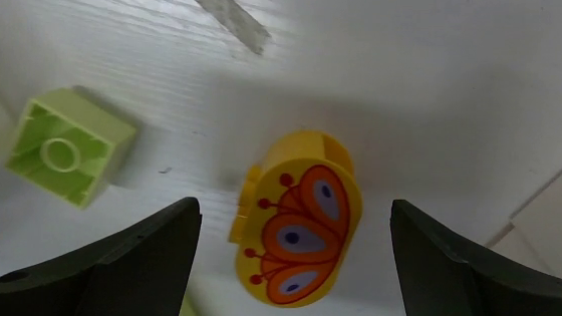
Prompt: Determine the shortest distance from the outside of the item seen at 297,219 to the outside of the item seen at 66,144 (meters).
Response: 0.045

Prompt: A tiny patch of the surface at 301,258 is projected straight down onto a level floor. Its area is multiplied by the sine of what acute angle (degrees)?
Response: 89

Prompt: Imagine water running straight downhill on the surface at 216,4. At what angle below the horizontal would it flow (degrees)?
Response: 0

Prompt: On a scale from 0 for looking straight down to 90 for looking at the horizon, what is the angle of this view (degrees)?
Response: 21

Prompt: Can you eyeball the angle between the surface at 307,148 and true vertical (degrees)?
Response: 1

